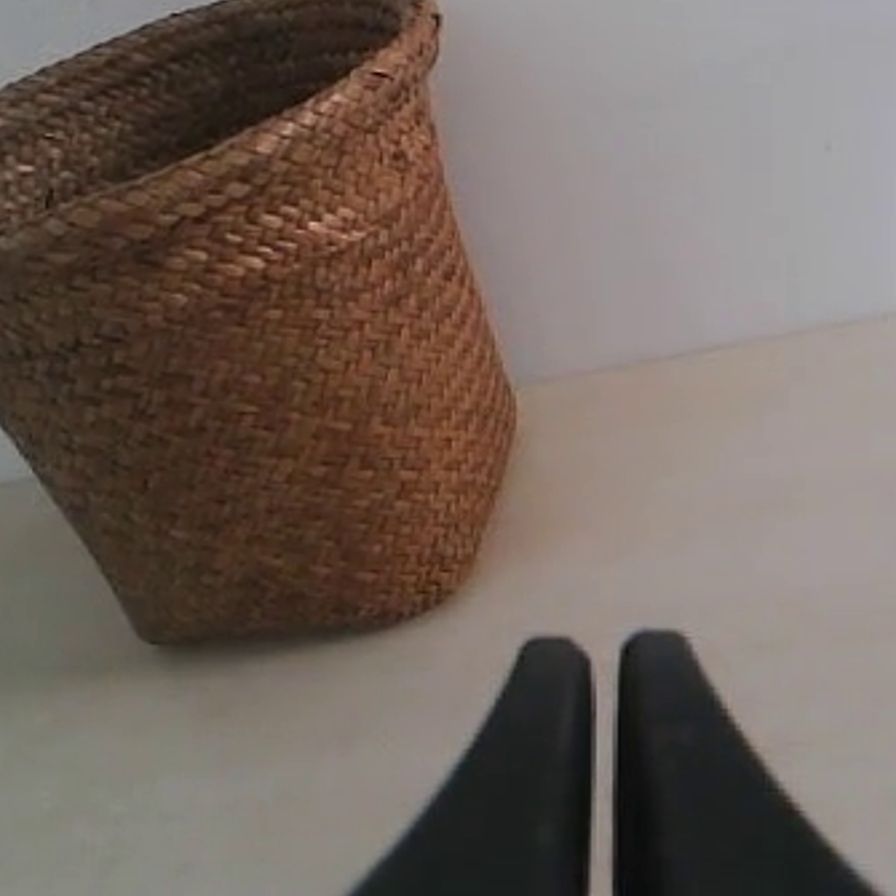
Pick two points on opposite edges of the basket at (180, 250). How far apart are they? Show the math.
Actual span ≈ 31.5 cm
Opposite edges: (105, 45), (222, 635)
Apparent span = √((222 - 105)² + (635 - 45)²) = 601 px
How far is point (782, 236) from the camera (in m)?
0.712
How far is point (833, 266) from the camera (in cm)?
71.9
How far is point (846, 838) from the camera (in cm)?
43.4
